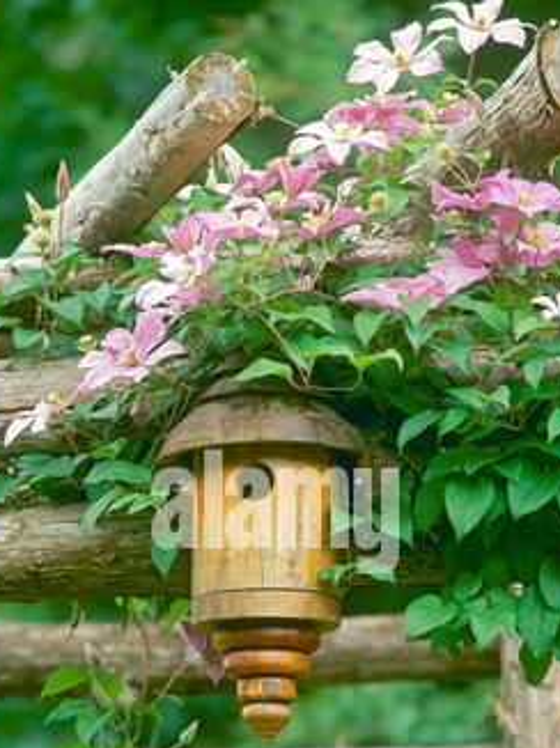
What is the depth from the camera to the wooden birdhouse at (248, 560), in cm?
361.8
